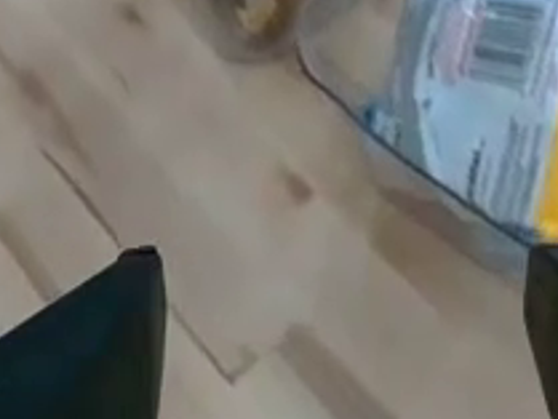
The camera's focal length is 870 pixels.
From where the camera is, is the spot at pixel (x=375, y=348) the more distant one compared to the spot at pixel (x=513, y=14)? (yes/no)
Yes.
Figure out whether the spot at pixel (x=273, y=353) or the spot at pixel (x=497, y=9) is nearer the camera.
The spot at pixel (x=497, y=9).
Quick one: how much further out is the spot at pixel (x=68, y=188) than the spot at pixel (x=150, y=300)?
Approximately 34.6cm.
Say the depth of the spot at pixel (x=356, y=153).
Approximately 41.5cm.
